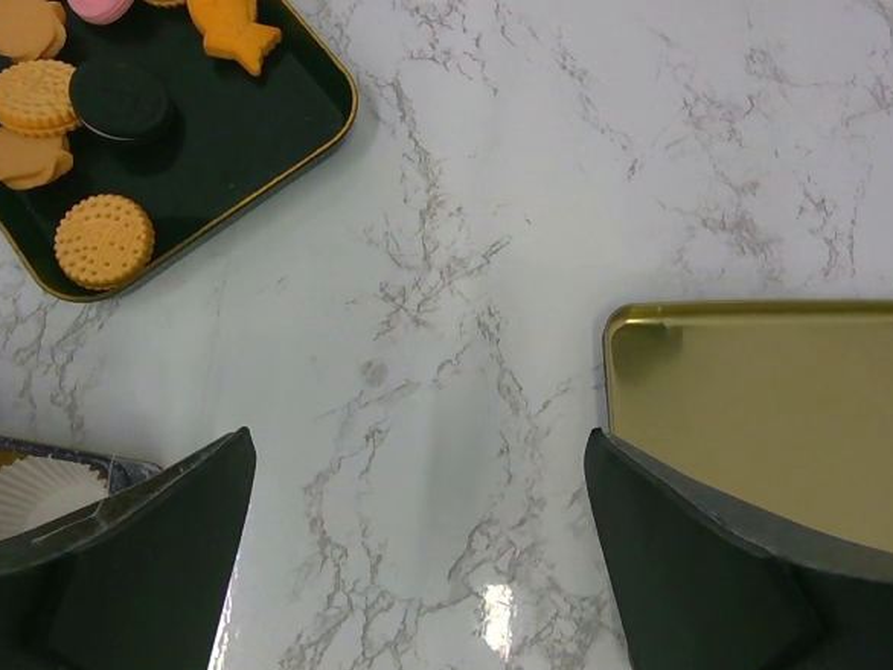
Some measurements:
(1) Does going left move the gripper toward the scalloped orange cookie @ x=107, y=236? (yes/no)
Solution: yes
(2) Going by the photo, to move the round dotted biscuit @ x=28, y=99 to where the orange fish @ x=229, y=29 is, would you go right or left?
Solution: right
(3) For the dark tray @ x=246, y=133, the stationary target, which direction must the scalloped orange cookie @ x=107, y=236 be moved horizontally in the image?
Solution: right
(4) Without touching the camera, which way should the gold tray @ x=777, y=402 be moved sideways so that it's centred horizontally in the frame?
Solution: left
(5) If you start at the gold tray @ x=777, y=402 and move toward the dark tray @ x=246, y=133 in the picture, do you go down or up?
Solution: up
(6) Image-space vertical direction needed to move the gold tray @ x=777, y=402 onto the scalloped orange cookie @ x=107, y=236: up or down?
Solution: up
